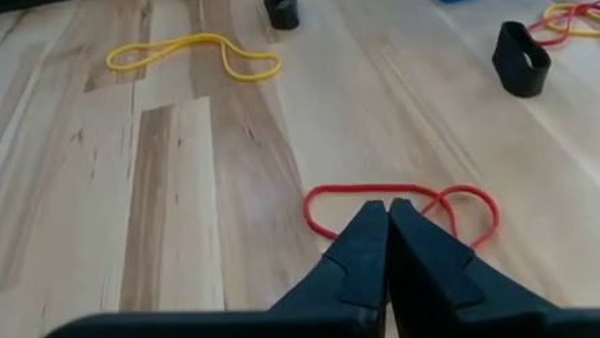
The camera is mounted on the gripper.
camera-to-spot at (35,106) distance:
12.6 inches.
camera-to-spot at (293,75) distance:
11.7 inches.
camera range to the spot at (206,16):
14.9 inches.
measured depth of the spot at (204,294):
7.7 inches.
the spot at (352,285) compared to the spot at (207,130), nearer:
The spot at (352,285).
distance camera to the spot at (376,129):
9.7 inches.
